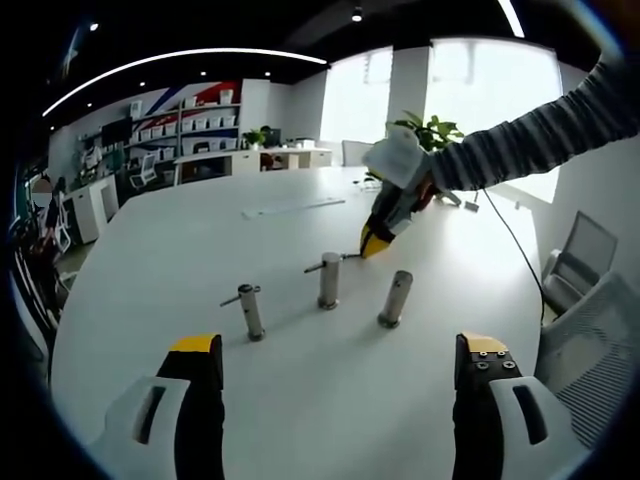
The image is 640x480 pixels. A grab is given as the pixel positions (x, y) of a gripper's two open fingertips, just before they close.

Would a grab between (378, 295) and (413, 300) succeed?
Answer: Yes

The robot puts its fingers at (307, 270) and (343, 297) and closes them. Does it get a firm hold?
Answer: Yes

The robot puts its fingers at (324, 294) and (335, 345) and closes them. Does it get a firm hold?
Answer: No

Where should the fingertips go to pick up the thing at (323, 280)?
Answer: [[299, 282], [343, 275]]

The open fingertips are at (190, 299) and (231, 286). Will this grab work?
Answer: No

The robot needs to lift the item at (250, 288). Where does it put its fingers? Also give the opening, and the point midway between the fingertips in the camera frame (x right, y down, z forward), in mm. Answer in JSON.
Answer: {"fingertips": [[226, 337], [268, 295]], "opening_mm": 64, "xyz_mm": [-76, 64, 174]}

